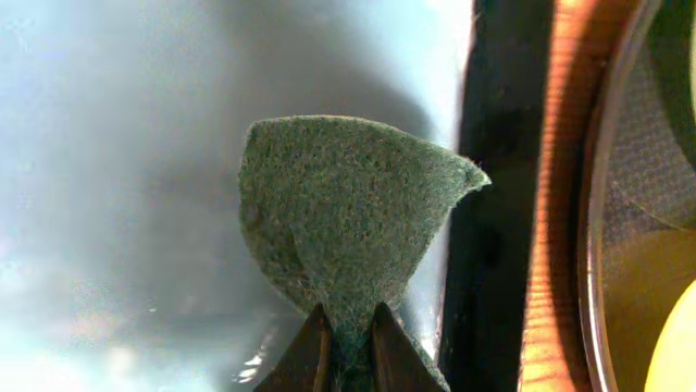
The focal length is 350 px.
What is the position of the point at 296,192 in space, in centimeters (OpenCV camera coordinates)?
(-1.4, -0.1, 9.0)

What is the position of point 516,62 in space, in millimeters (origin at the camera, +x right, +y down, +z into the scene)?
(65, -53, 139)

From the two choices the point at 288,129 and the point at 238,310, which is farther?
the point at 238,310

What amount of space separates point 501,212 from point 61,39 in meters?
0.15

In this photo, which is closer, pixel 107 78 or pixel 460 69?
pixel 107 78

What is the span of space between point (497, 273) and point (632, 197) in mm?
73

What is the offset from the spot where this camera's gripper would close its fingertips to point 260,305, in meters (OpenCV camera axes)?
(-0.028, 0.001, 0.019)

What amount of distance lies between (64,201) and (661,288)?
0.744 ft

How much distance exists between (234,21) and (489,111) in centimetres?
9.6

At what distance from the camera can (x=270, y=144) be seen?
0.297 ft

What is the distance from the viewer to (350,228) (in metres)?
0.09

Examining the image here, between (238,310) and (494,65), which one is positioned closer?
(238,310)

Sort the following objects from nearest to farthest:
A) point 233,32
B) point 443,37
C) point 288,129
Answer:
1. point 288,129
2. point 233,32
3. point 443,37

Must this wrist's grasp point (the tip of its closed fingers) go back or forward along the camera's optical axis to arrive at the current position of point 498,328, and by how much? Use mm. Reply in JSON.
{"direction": "forward", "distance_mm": 41}

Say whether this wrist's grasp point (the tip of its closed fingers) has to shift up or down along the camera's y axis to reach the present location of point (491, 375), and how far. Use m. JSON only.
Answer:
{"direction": "down", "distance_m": 0.035}

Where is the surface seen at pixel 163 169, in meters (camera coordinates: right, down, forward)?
(-0.057, -0.008, 0.106)

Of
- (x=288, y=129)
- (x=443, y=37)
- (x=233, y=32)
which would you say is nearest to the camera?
(x=288, y=129)

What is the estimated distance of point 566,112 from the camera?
147mm

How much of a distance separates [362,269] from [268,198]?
1.18 inches

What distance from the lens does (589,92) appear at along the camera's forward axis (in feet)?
0.49

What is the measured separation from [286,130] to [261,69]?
35 millimetres

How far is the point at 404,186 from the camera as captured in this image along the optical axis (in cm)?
8.9

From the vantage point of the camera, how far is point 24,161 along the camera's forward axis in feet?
0.32

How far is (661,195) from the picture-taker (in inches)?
6.12

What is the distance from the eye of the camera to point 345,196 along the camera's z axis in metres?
0.09

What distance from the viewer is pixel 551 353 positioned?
146 mm

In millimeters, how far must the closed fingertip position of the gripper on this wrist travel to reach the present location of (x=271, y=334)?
34
